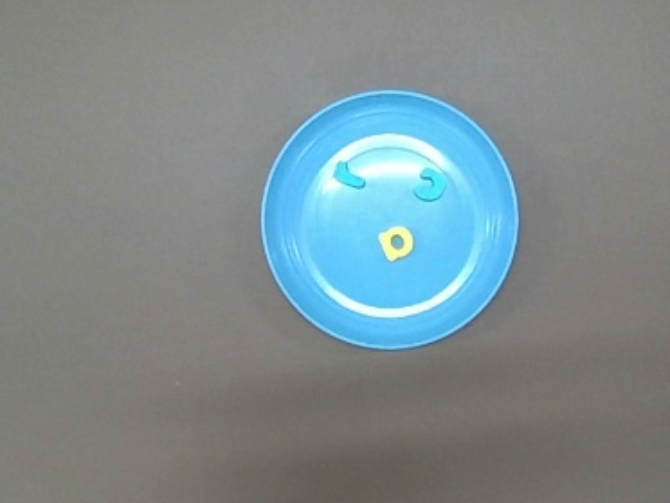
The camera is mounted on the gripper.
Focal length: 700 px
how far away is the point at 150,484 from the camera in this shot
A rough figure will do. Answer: 58cm
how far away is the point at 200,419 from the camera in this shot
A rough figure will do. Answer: 58cm
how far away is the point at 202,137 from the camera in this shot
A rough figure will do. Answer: 57cm
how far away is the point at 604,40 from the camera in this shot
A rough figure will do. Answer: 55cm
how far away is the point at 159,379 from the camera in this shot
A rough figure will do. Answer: 58cm
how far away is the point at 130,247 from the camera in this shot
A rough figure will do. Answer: 58cm
